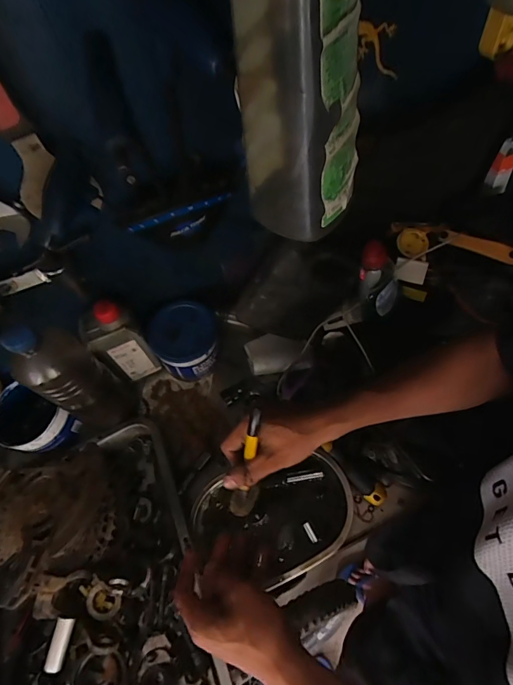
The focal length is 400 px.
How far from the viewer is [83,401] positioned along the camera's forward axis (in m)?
0.53

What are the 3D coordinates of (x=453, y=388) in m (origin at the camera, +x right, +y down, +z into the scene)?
(0.229, 0.053, 0.443)

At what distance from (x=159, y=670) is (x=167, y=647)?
2.2 cm

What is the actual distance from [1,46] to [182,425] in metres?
0.49

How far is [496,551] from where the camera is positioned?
29.7 cm

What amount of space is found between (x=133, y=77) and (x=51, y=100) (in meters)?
0.09

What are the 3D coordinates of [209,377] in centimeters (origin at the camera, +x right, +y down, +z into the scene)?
(-7.4, 5.9, 67.7)

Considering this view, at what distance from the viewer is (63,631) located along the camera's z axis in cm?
48.6

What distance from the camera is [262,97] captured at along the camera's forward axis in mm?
214

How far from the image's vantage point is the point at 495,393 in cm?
44.6

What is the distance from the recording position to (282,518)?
541 millimetres

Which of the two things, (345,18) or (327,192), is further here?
(327,192)

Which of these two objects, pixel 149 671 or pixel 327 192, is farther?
pixel 149 671

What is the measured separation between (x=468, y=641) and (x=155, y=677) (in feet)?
1.15

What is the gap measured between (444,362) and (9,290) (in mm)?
512

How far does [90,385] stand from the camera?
21.10 inches

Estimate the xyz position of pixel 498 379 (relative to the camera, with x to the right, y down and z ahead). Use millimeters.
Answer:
(282, 43, 439)

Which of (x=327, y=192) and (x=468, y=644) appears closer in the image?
(x=327, y=192)

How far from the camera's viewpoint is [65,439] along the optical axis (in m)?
0.61

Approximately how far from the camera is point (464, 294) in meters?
0.60

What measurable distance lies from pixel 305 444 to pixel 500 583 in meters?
0.21

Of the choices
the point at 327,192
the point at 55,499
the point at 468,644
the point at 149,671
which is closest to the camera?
the point at 327,192

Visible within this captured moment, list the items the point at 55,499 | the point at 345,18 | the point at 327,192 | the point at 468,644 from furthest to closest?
the point at 55,499
the point at 468,644
the point at 327,192
the point at 345,18
